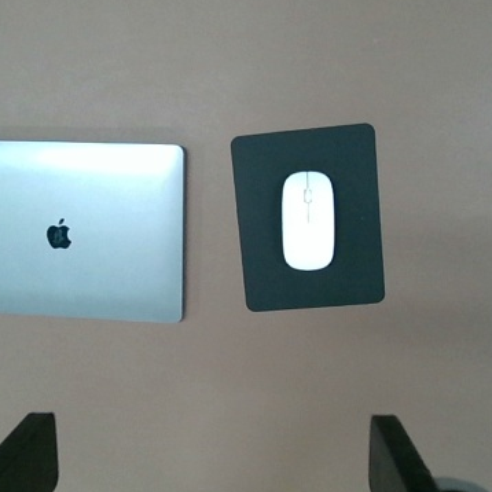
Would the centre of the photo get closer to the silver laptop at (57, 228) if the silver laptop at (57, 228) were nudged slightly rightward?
yes

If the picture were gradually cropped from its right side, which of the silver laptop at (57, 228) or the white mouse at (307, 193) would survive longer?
the silver laptop

